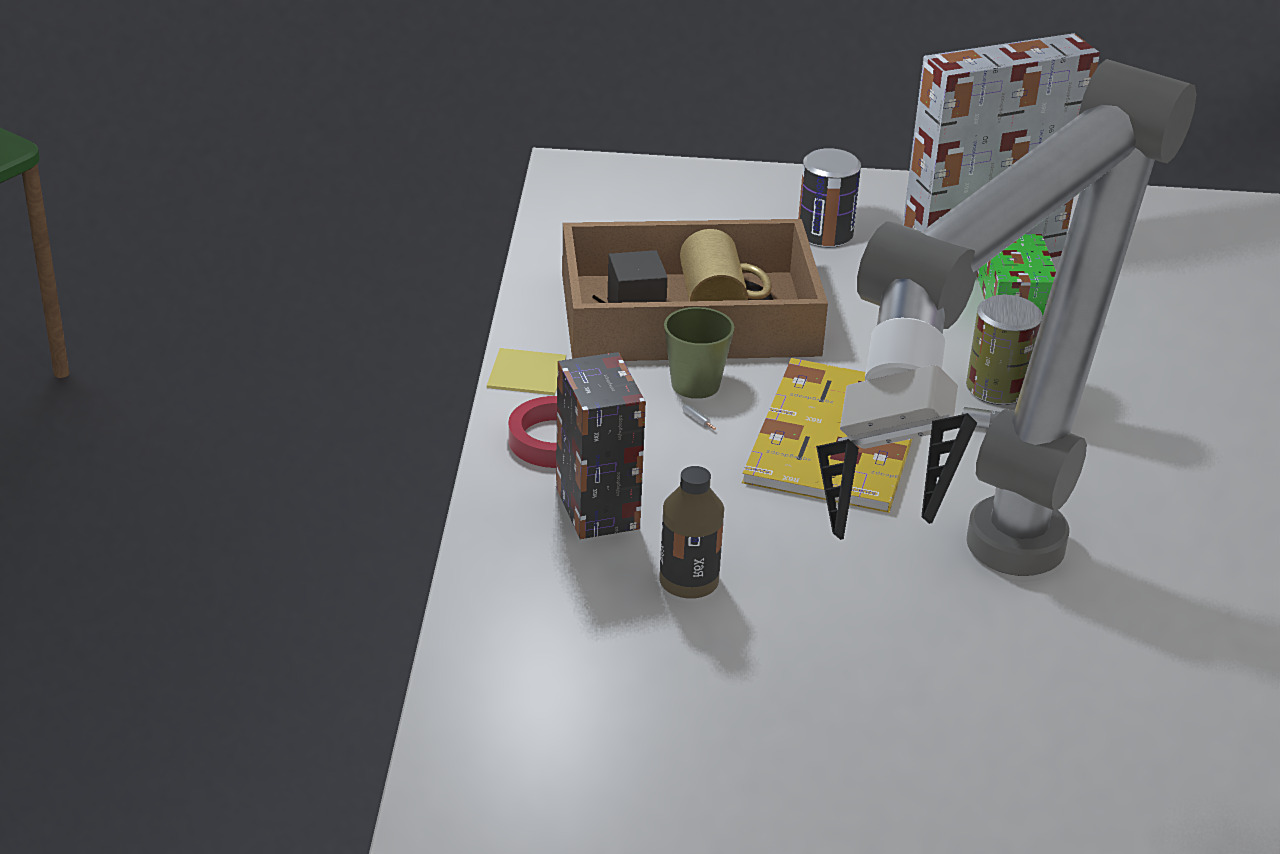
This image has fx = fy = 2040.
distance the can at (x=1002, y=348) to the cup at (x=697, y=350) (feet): 1
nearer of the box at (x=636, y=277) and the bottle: bottle
